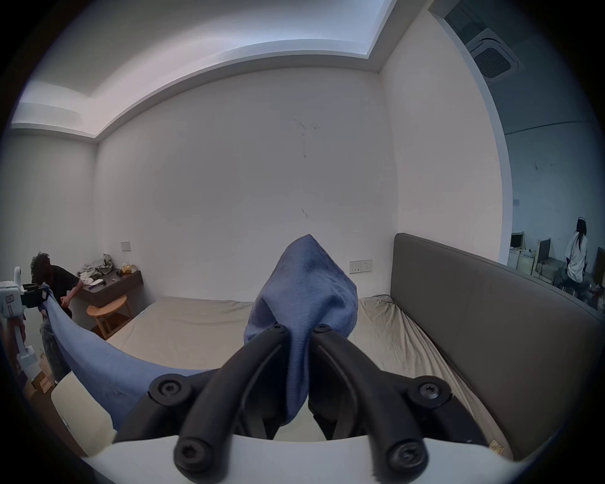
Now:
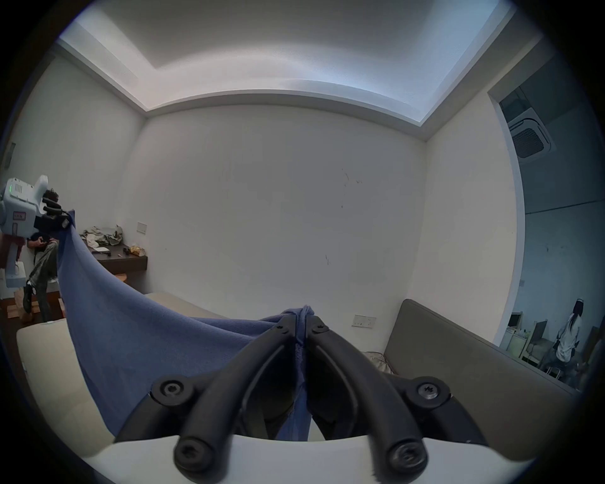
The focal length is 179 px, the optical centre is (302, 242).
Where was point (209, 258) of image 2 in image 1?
[194, 249]
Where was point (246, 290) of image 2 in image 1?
[237, 267]
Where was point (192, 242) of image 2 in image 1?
[174, 239]
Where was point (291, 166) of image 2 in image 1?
[245, 132]
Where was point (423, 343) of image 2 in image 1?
[425, 275]
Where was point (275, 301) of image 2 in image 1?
[267, 269]
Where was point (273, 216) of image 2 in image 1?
[241, 187]
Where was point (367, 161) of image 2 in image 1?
[321, 105]
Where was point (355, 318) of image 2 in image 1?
[351, 265]
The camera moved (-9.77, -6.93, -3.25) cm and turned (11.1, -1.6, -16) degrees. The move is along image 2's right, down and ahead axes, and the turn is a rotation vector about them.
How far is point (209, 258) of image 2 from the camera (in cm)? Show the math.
Match in image 1: (194, 249)
Lens distortion: too large to triangulate
Depth: about 127.4 cm
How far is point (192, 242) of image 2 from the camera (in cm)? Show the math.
Match in image 1: (174, 239)
Lens distortion: too large to triangulate
Depth: about 128.5 cm
